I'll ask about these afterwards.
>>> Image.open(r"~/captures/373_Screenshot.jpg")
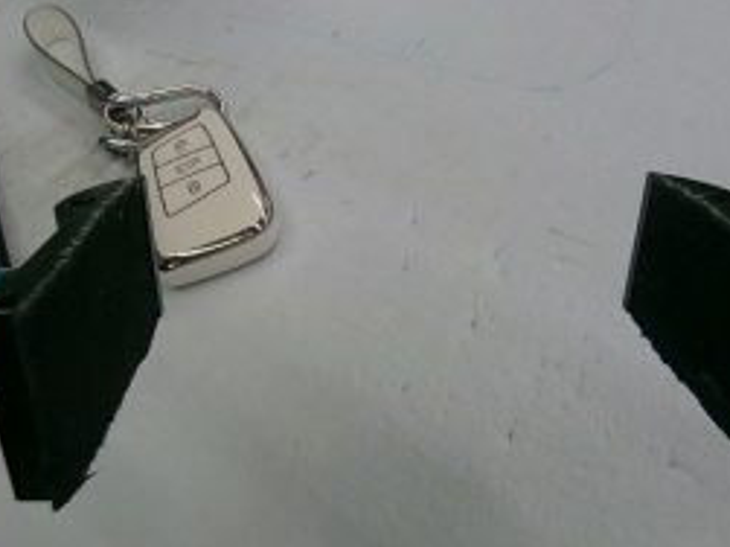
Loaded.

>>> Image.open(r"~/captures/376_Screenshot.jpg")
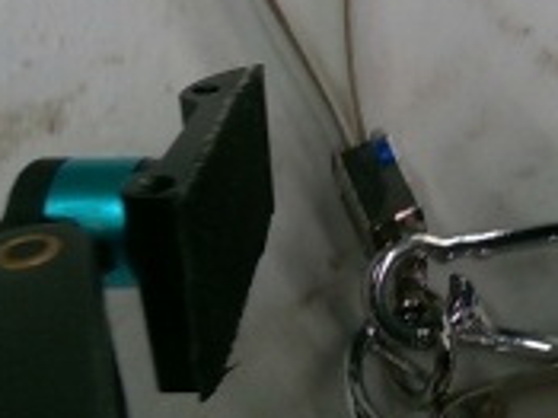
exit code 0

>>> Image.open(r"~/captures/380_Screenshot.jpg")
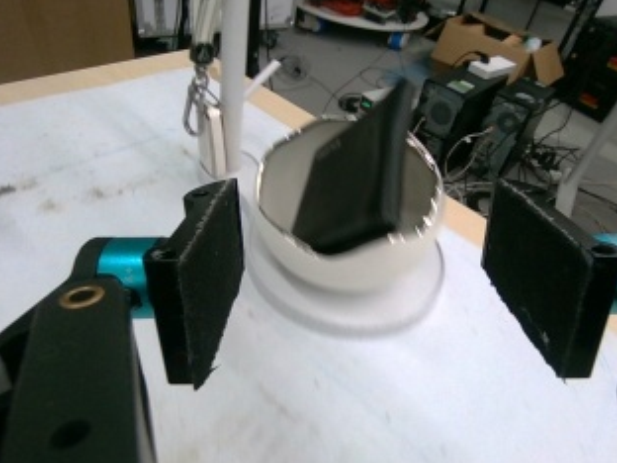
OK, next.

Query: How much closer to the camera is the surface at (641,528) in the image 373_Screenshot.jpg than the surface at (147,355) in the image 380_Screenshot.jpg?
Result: 137 mm
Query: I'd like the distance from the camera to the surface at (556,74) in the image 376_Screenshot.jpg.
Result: approximately 118 mm
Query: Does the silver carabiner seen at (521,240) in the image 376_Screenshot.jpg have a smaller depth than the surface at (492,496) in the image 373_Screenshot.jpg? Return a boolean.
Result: true
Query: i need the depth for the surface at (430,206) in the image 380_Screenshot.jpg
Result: approximately 280 mm
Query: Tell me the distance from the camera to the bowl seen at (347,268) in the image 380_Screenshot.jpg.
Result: approximately 274 mm
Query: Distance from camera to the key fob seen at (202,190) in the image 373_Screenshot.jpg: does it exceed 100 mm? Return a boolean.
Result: true
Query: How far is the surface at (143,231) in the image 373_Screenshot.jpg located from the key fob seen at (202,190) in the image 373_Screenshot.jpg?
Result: approximately 101 mm
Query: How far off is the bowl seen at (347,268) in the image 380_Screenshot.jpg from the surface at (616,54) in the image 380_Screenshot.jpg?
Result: approximately 2678 mm
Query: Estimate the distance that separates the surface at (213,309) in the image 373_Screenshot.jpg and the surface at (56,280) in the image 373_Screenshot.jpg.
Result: approximately 109 mm
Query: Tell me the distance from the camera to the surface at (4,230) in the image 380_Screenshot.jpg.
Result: approximately 340 mm
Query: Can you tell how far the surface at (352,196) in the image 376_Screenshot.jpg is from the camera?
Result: approximately 105 mm
